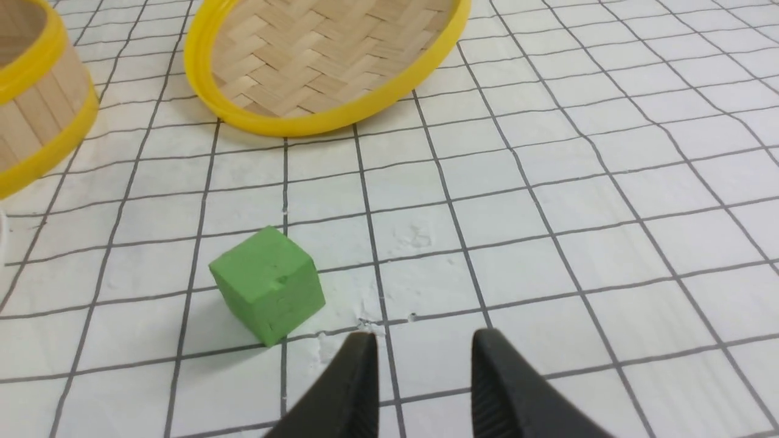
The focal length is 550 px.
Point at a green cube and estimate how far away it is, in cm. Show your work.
Location: (263, 272)
Edge pixels: (240, 243), (300, 323)
Apparent size = √((300 - 240)² + (323 - 243)²) = 100 px
Physical size ≈ 4.6 cm
Depth = focal length × physical size / apparent size = 550 × 4.6 / 100 = 25.3 cm
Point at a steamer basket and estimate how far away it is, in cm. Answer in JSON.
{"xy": [301, 64], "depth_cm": 41.3}
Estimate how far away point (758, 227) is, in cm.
29.1
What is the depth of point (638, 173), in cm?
32.8
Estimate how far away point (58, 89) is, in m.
0.369
